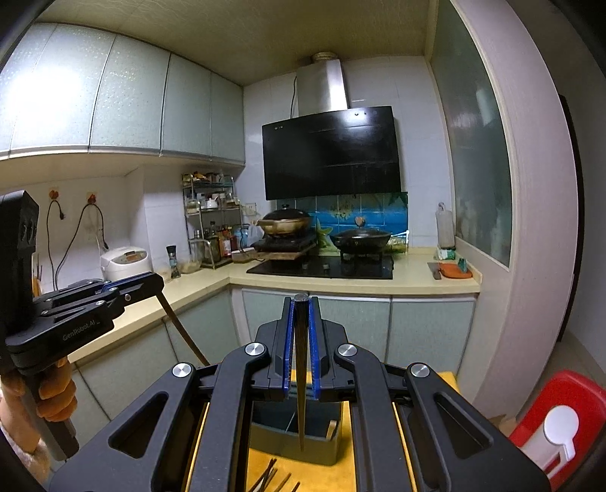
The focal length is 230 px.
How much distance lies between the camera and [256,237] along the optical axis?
5.262 ft

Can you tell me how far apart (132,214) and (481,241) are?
179.7 centimetres

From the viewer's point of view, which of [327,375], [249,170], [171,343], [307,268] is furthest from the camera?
[249,170]

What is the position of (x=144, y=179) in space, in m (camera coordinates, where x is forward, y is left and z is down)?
(1.031, 0.862, -0.383)

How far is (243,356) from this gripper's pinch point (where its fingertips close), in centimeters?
6.1

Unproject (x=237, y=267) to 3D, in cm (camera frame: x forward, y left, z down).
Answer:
(134.8, 37.7, 10.8)

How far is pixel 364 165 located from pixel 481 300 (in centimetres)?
91.2

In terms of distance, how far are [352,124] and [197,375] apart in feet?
4.546

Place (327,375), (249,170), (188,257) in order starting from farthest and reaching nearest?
(249,170), (188,257), (327,375)

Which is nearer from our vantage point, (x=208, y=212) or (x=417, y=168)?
(x=417, y=168)

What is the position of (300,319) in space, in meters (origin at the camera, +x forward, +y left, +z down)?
(0.110, 0.000, 0.034)

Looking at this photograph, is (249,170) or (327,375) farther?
(249,170)

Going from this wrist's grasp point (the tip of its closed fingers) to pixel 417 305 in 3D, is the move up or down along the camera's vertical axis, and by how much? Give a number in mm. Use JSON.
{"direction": "down", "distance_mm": 194}

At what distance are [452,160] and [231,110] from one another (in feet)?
4.935

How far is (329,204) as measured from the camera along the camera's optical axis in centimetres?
145.7

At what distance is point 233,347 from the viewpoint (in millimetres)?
1186

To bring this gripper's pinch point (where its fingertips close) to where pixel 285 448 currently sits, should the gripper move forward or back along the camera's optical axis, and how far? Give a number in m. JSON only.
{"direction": "forward", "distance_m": 0.155}

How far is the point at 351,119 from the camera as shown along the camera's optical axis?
3.851 feet

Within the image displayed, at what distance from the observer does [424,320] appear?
83.7cm

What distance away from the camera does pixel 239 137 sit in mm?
1528

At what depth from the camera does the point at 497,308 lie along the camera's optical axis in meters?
0.548

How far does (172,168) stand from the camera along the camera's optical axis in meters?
1.206

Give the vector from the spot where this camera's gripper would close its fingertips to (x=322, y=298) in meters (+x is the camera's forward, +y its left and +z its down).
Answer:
(0.860, -0.093, 0.179)

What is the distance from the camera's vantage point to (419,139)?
116.4 centimetres

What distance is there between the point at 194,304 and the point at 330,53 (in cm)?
166.3

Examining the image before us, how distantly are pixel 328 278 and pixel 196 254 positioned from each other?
2.790 feet

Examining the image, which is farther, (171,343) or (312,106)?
(312,106)
